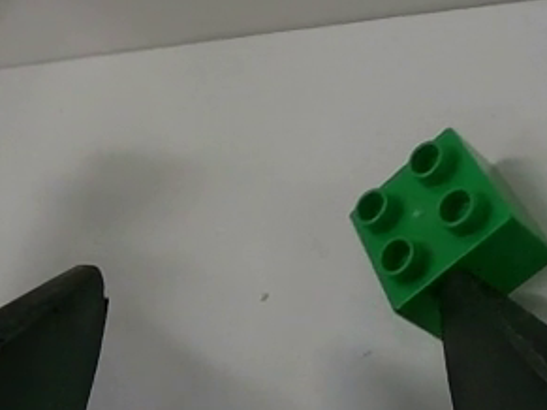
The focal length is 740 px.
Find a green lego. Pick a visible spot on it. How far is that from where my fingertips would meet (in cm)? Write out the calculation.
Where the fingertips would meet: at (269, 285), depth: about 14.9 cm
Green lego: at (438, 219), depth: about 14.9 cm
Ahead = object depth - fingertip depth = 14.9 - 14.9 = 0.0 cm
Right of the fingertips: about 3.4 cm
Down from the fingertips: about -1.3 cm
Total distance = sqrt(ahead^2 + right^2 + down^2) = sqrt(0.0^2 + 3.4^2 + (-1.3)^2) = 3.6 cm
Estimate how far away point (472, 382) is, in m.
0.119
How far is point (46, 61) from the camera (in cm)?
46.2
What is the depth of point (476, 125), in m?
0.186
